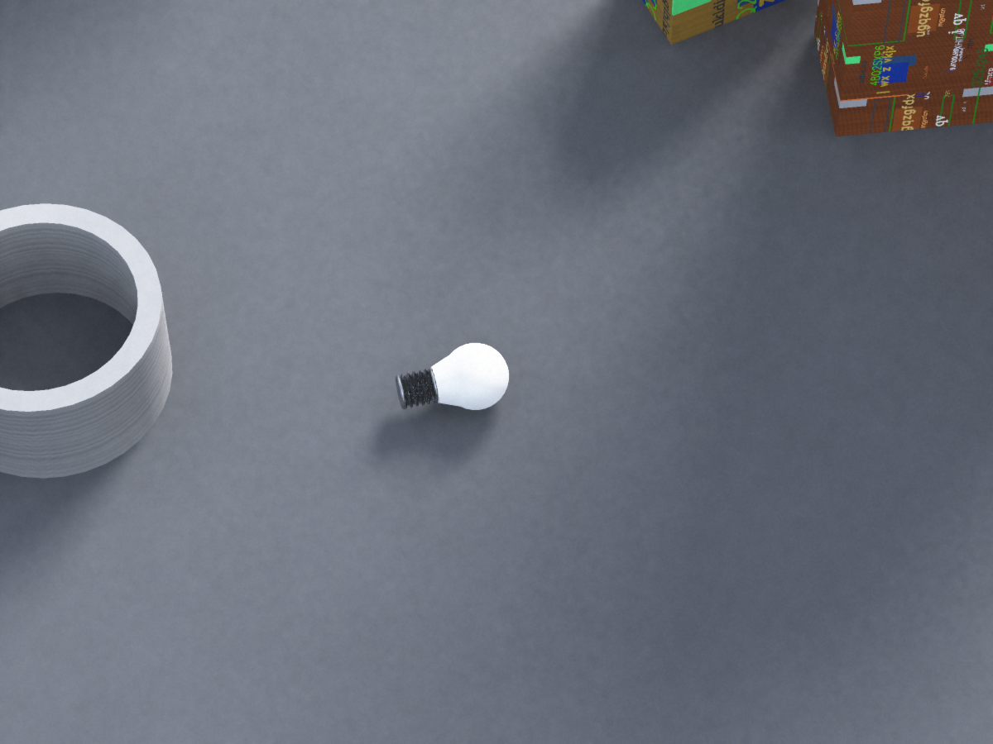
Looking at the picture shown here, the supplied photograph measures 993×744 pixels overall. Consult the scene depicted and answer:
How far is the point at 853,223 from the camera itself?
4.439 ft

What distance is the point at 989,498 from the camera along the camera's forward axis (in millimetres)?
1285

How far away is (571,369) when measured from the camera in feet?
4.319

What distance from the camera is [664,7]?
1.391m

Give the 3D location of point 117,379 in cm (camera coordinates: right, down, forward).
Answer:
(-14.0, 0.3, 125.8)

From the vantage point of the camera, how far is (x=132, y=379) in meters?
1.266

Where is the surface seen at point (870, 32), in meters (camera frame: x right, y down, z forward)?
(0.145, -0.132, 1.319)

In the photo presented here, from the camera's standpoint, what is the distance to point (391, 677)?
124.5 centimetres

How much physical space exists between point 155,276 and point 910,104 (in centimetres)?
31.3

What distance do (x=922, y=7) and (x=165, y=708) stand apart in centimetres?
39.4

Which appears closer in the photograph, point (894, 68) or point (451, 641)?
point (451, 641)

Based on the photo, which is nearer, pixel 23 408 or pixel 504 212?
pixel 23 408

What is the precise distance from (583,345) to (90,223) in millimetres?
196

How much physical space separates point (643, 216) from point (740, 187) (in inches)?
1.64

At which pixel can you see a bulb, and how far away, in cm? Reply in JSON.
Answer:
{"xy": [458, 379], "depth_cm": 128.9}

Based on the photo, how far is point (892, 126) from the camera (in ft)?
4.505

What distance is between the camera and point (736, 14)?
140.5 centimetres
